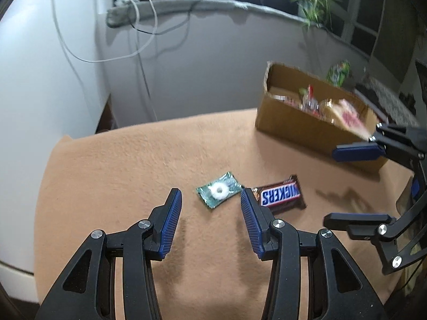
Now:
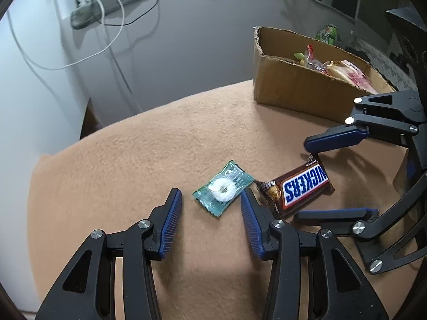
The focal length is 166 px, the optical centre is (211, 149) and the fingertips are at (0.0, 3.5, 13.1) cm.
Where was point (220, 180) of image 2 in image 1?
[218, 183]
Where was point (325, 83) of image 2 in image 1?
[313, 122]
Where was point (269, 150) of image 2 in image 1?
[258, 167]
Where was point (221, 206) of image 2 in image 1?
[215, 202]
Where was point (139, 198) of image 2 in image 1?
[154, 185]
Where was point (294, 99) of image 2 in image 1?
[286, 131]
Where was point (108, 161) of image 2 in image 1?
[131, 154]
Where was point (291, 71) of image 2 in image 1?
[286, 110]
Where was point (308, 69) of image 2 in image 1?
[300, 109]
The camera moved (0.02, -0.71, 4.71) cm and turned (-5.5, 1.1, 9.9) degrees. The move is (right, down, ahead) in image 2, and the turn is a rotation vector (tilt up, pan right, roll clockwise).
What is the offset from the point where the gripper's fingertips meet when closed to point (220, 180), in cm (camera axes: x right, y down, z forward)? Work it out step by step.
Match in image 1: (218, 183)
Lens distortion: small
Without the rotation = (218, 183) rotated by (5.5, -1.1, -9.9) degrees = (219, 165)
Disparity in y = 165 − 180 = -15 px
Pixels from centre = 165 − 149 = 16 px
Depth = (focal length × move down − pixels from centre × move ahead) ÷ disparity = (166 × (-0.71) − 16 × 4.71) ÷ (-15) = (-117.86 − 75.36) ÷ (-15) = -193.22 ÷ (-15) = 12.9 cm
Right of the camera = (x − centre x) × depth ÷ focal length = (220 − 211) × 12.9 ÷ 166 = 0.7 cm
Down from the camera = (y − centre y) × depth ÷ focal length = (180 − 149) × 12.9 ÷ 166 = 2.4 cm
From the fingertips = (right, down, depth) − fingertips = (0.7, 2.4, 12.9) − (0.0, 3.5, 13.1) = (0.7, -1.1, -0.2) cm
Would closing now pinch that exact spot? maybe
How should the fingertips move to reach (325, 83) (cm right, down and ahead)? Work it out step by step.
Match in image 1: (313, 122)
Lens distortion: too large to triangulate
Depth by eye ≈ 12.7 cm
Right of the camera ≈ 11.5 cm
Down from the camera ≈ -6.7 cm
From the fingertips = (right, down, depth) − fingertips = (11.5, -6.7, 12.7) − (0.0, 3.5, 13.1) = (11.5, -10.2, -0.4) cm
Would closing now pinch that exact spot? no
